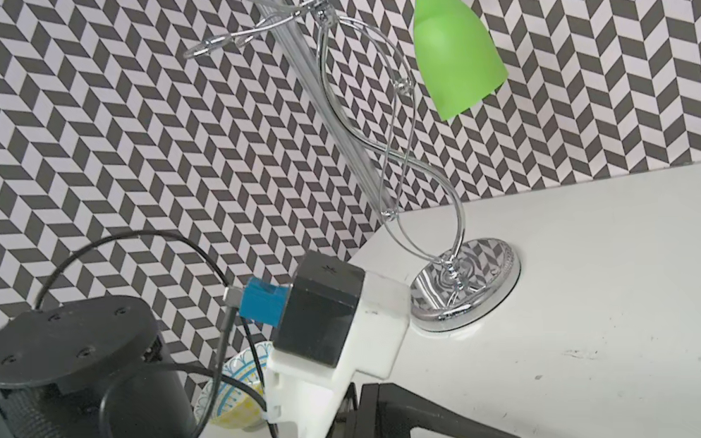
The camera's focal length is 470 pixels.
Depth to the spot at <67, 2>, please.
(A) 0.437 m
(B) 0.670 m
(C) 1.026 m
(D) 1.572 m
(B)
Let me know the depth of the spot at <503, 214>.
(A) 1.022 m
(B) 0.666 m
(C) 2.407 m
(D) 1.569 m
(B)
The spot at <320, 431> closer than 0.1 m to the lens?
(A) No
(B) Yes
(A)
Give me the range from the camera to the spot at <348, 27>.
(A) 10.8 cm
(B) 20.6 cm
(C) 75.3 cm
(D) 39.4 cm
(C)
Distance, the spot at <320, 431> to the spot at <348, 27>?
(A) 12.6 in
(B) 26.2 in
(B)
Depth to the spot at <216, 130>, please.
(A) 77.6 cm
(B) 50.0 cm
(A)
